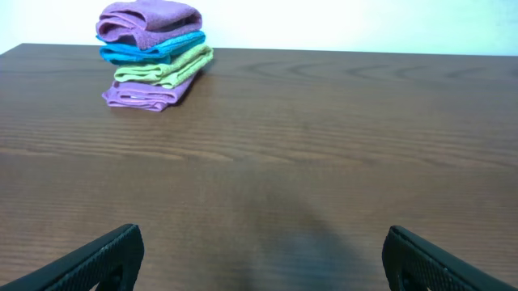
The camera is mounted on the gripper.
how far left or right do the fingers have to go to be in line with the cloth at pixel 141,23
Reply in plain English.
The lateral offset of the cloth at pixel 141,23 from the gripper fingertips is 16.7 cm left.
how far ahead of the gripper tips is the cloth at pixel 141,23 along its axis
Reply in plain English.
Measured along the approach axis, the fingertips are short of the cloth at pixel 141,23 by 32.9 cm.
